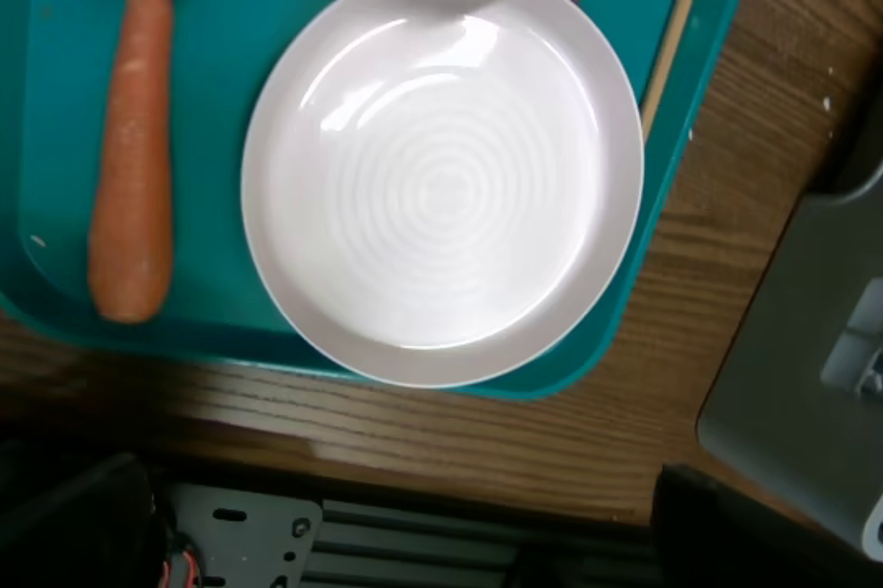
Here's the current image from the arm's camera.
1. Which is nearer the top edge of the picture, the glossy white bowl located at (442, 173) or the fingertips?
the glossy white bowl located at (442, 173)
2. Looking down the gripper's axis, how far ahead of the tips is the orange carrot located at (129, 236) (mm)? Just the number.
122
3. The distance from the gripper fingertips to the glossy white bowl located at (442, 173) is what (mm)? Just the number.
180
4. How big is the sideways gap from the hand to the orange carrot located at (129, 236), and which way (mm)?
left 104
